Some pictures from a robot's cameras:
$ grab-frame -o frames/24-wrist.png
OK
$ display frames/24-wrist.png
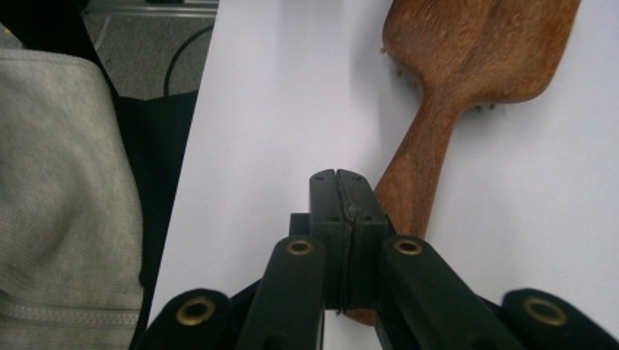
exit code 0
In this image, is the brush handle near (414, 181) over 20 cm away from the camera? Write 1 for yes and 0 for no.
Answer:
0
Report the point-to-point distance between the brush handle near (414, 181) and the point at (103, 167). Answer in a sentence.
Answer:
The point at (103, 167) lies at a distance from the brush handle near (414, 181) of about 20.1 cm.
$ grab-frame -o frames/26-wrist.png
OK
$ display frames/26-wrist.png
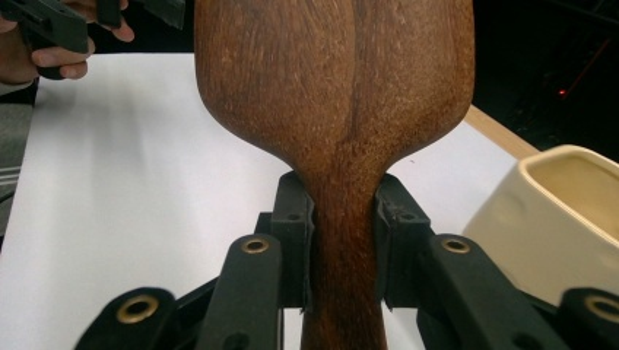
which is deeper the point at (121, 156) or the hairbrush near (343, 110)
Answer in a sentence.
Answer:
Looking at the point at (121, 156) and the hairbrush near (343, 110), the one further back is the point at (121, 156).
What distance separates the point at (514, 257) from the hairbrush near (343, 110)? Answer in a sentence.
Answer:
From the point at (514, 257) to the hairbrush near (343, 110) it is 16.5 cm.
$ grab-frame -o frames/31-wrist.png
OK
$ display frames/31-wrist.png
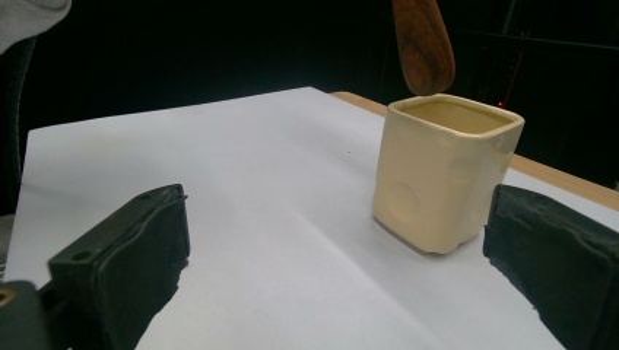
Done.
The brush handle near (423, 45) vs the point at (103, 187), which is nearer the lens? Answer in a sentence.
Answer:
Comparing the brush handle near (423, 45) with the point at (103, 187), the nearer to the camera is the brush handle near (423, 45).
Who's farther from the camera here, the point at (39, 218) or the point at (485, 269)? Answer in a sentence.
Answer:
Of the point at (39, 218) and the point at (485, 269), the one with the larger depth is the point at (39, 218).
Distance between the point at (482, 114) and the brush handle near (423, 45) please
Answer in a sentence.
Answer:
The 3D distance between the point at (482, 114) and the brush handle near (423, 45) comes to 10.4 cm.
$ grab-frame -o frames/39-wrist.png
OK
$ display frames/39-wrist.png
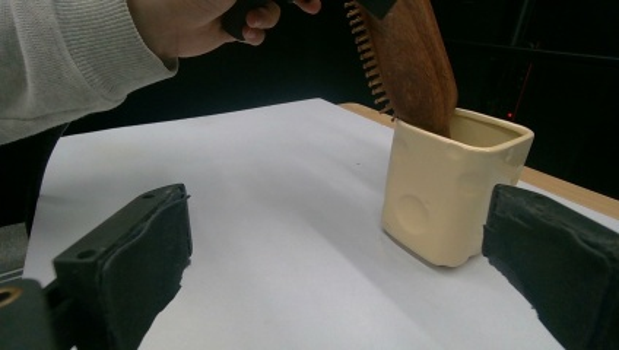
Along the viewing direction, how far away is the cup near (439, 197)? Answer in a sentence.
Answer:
Relative to the camera, the cup near (439, 197) sits at a depth of 22.9 cm.
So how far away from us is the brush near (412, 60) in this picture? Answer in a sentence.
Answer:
The depth of the brush near (412, 60) is 24.4 cm.
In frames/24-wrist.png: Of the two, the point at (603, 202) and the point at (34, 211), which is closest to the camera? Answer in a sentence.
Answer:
Out of the point at (603, 202) and the point at (34, 211), closest to the camera is the point at (603, 202).
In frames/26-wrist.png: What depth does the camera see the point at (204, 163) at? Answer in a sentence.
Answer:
The point at (204, 163) is at a depth of 29.8 cm.
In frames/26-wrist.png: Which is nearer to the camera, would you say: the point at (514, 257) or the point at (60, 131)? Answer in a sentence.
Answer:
Comparing how far the point at (514, 257) and the point at (60, 131) are from the camera, the nearer is the point at (514, 257).
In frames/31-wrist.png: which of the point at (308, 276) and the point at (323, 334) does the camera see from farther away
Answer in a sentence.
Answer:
Depth comparison of the point at (308, 276) and the point at (323, 334): the farther is the point at (308, 276).
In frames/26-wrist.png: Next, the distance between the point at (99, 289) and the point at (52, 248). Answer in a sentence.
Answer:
The distance of the point at (99, 289) from the point at (52, 248) is about 5.0 cm.
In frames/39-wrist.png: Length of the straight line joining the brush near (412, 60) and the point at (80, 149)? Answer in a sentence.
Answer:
A straight line from the brush near (412, 60) to the point at (80, 149) would be 45.4 cm long.
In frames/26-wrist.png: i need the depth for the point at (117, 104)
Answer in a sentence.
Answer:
The distance between the lens and the point at (117, 104) is 34.5 cm.
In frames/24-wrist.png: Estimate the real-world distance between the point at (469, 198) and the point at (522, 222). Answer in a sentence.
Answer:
Measured point to point, the point at (469, 198) and the point at (522, 222) are 2.5 cm apart.
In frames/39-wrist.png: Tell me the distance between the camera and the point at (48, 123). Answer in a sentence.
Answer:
The estimated depth of the point at (48, 123) from the camera is 26.6 cm.
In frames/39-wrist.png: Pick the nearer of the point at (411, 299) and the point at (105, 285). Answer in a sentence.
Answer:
The nearer to the camera, of the point at (411, 299) and the point at (105, 285), is the point at (105, 285).
